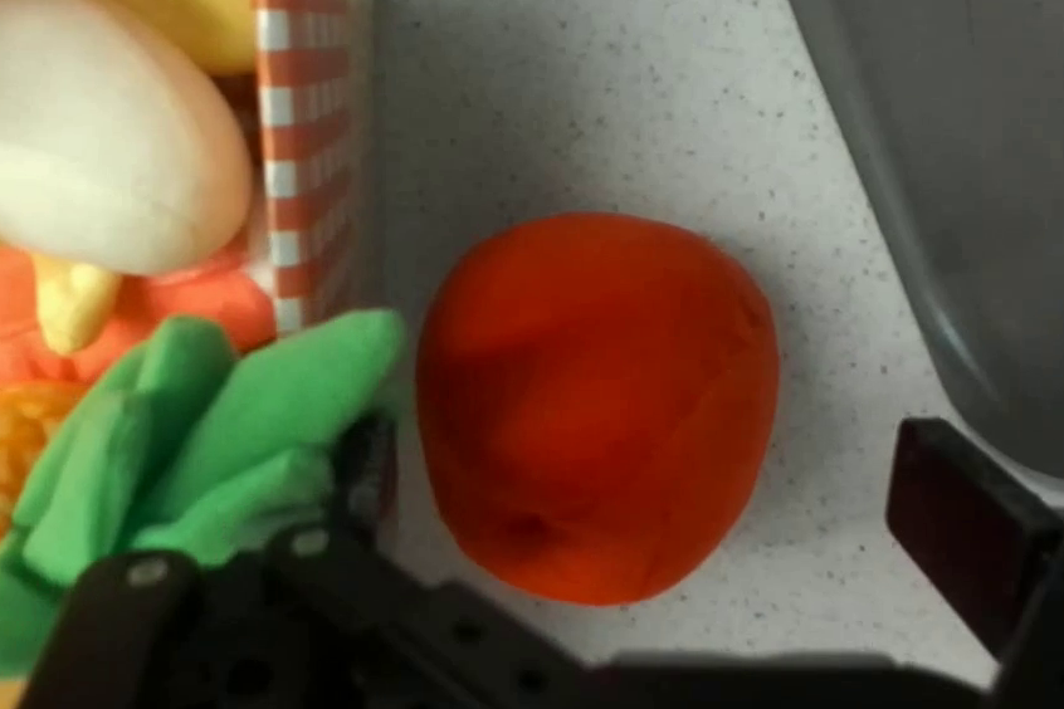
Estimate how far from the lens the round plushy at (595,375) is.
6.4 in

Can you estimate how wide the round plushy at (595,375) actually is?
2.8 in

